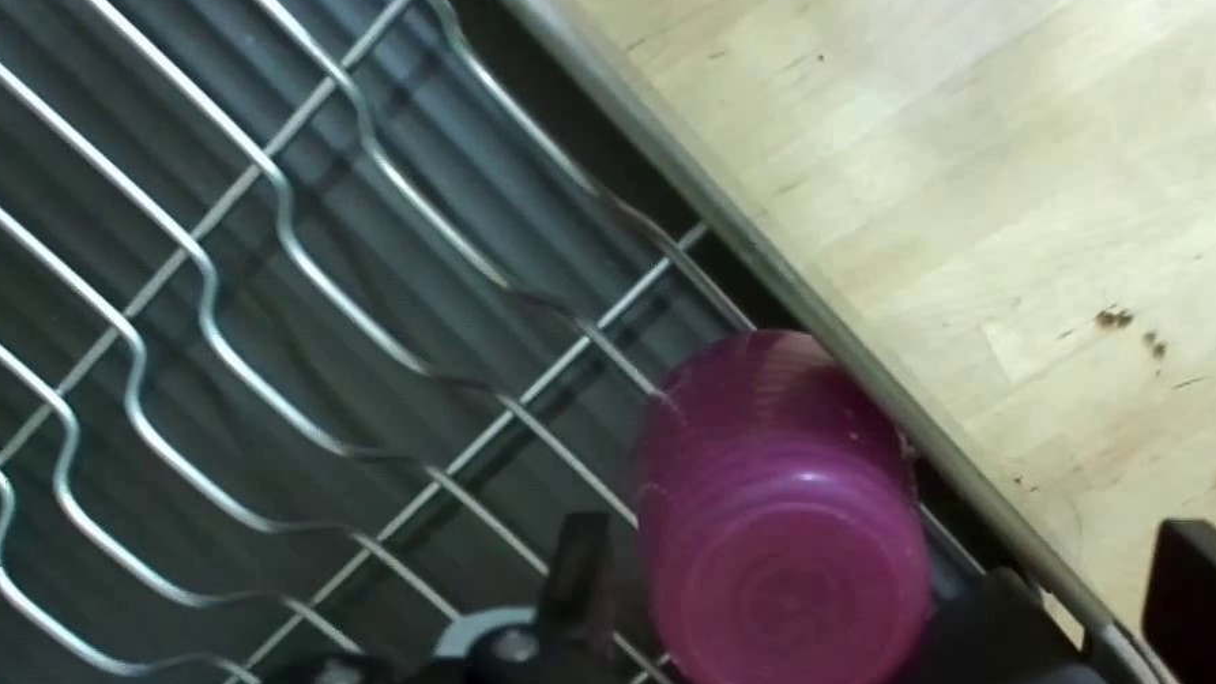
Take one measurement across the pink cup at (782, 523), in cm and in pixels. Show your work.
Physical size ≈ 5.7 cm
Endpoints: (641, 550), (914, 499)
Apparent size = sqrt((914 - 641)^2 + (550 - 499)^2) = 278 px
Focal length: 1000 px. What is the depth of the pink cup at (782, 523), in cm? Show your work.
Distance from the camera = focal length * physical size / apparent size = 1000 * 5.7 / 278 = 20.5 cm
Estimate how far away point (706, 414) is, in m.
0.228
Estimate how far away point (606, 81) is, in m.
0.183
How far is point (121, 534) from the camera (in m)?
0.297
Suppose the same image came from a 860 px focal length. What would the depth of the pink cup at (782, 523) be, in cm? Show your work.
Distance from the camera = focal length * physical size / apparent size = 860 * 5.7 / 278 = 17.6 cm
